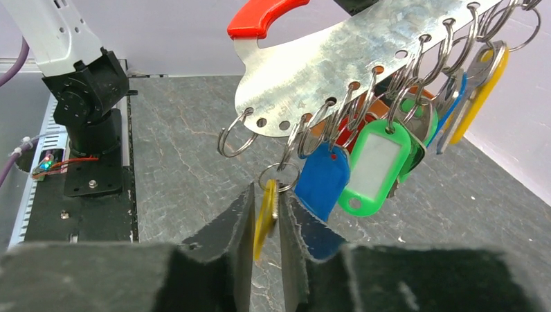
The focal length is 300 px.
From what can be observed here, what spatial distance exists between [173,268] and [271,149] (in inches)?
19.93

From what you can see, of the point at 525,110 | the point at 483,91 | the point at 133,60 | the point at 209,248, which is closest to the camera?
the point at 209,248

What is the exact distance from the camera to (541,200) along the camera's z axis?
57.1 centimetres

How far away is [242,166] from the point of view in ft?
1.62

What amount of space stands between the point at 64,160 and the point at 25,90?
219 millimetres

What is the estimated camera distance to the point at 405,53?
0.10m

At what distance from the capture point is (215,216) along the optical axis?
1.348ft

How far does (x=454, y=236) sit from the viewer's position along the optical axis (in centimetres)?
46.4

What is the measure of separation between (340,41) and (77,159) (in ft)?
1.45

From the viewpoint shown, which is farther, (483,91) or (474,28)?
(483,91)

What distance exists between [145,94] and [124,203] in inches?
10.97

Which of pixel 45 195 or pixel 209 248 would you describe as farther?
pixel 45 195

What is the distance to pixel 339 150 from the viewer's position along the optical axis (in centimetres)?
11.8

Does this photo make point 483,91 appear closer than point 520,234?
Yes

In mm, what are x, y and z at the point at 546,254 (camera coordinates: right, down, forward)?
(421, 153, 469)

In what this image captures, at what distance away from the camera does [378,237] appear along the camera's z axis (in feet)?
1.43

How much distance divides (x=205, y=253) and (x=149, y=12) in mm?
699

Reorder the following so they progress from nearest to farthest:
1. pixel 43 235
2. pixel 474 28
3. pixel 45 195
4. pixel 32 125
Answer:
pixel 474 28 → pixel 43 235 → pixel 45 195 → pixel 32 125

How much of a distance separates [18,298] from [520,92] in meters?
0.79

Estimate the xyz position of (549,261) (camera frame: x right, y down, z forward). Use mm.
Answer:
(418, 161, 461)

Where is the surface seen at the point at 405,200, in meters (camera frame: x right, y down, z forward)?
(0.218, 0.075, 0.503)

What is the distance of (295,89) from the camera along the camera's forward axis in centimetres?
11.3

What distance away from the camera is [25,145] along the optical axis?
0.43 m
